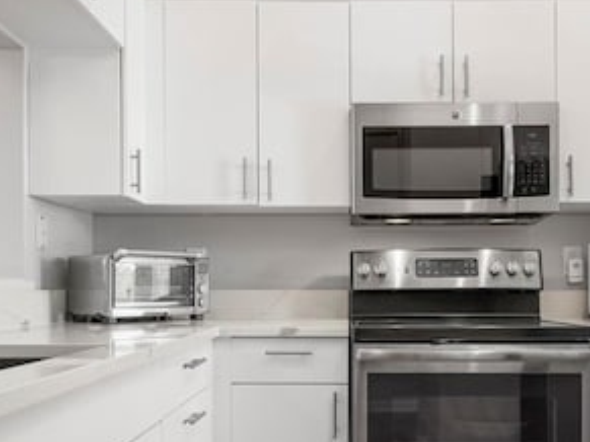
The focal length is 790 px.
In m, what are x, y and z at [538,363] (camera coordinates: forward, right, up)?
(2.32, 0.74, -0.43)

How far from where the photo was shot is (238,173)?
281 cm

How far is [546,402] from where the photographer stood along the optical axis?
2323mm

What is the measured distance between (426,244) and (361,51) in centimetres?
78

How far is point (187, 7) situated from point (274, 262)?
0.99m

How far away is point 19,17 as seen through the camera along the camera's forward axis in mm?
2280

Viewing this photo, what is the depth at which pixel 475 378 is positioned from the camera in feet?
7.69

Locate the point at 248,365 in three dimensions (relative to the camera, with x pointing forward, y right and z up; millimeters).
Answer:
(2481, -146, -462)

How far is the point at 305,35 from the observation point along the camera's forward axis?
2825mm

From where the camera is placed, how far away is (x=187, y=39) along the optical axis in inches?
112

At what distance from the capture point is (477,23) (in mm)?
2785

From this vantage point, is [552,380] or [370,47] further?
[370,47]

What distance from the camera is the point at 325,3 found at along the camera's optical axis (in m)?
2.88

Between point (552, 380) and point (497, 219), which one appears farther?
point (497, 219)

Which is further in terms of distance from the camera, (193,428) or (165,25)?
(165,25)

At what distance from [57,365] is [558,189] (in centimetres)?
194

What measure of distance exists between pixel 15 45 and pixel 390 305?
147 cm

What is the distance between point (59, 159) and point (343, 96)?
0.98 m

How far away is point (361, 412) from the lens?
2.36m

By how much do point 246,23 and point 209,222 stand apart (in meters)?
0.77

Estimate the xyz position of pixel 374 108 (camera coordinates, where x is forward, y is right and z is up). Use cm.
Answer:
(270, 27, 38)
